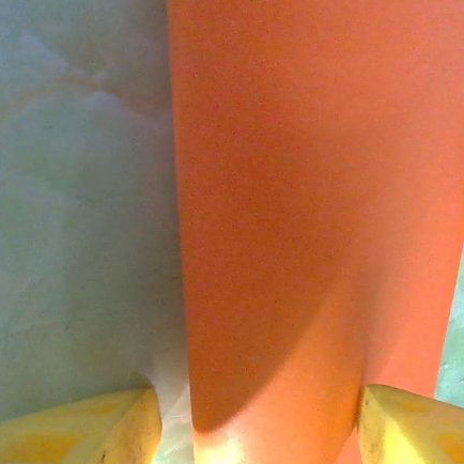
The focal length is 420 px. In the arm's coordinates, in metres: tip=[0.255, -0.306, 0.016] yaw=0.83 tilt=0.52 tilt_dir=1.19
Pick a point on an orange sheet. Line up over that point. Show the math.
Orange sheet: at (330, 109)
Going straight down, the gripper lands at: (253, 379)
Offset right in the image ≈ 0.015 m
Offset up in the image ≈ 0.057 m
Image right, in the arm's axes = (cos(yaw), sin(yaw)) = (cos(0.83), sin(0.83)) = (0.675, 0.738)
Image up, in the arm's axes = (-sin(yaw), cos(yaw)) = (-0.738, 0.675)
Move = offset right × image right + offset up × image up = 0.015 × (0.675, 0.738) + 0.057 × (-0.738, 0.675) = (-0.032, 0.050) m
Target = tip + move = (0.255, -0.306) + (-0.032, 0.050) = (0.223, -0.256) m
Length of the move = √((-0.032)² + 0.050²) = 0.059 m
Lined up before the move (within 0.02 m)? 0.059 ≥ 0.02, so no
